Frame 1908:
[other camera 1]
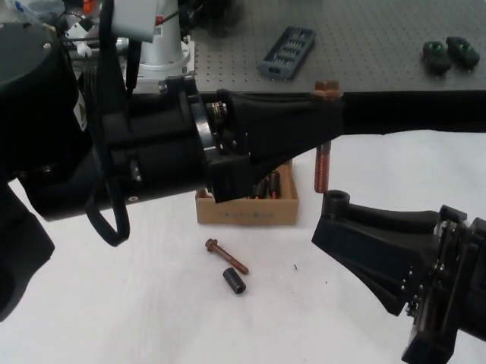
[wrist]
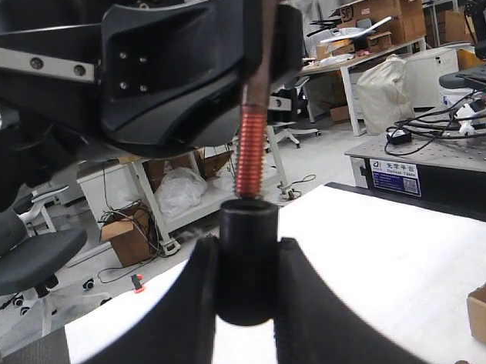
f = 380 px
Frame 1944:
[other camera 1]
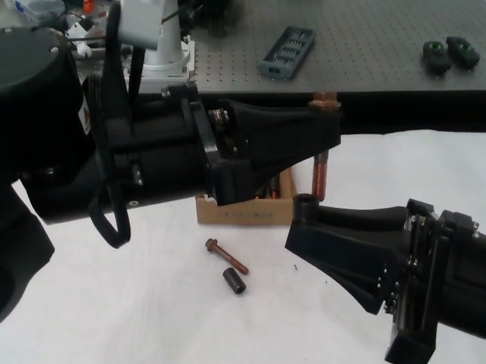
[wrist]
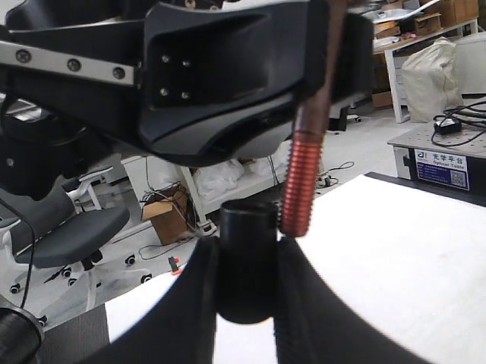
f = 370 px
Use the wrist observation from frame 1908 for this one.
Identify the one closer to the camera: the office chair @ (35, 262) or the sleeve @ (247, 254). The sleeve.
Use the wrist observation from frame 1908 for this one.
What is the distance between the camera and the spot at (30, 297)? Approximately 2.44 metres.
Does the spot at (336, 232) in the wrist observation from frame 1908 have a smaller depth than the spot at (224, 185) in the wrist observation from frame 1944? Yes.
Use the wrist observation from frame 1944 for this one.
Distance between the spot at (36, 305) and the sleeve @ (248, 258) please Approximately 2.83 metres.
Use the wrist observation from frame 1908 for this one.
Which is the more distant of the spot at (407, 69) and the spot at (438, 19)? The spot at (438, 19).
